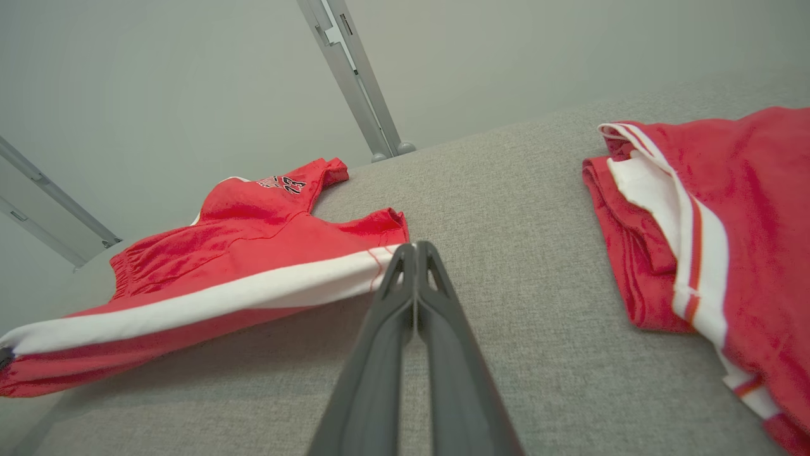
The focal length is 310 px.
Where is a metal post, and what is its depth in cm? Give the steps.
Position in the image: (355, 76)
Edges: (337, 84), (371, 67)
Size in the image = √((371 − 337)² + (84 − 67)²) = 38 px
Real size ≈ 7.6 cm
Distance from the camera = focal length × real size / size in the image = 310 × 7.6 / 38 = 62.0 cm
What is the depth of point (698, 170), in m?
0.16
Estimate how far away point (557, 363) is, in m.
0.14
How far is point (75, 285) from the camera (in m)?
0.45
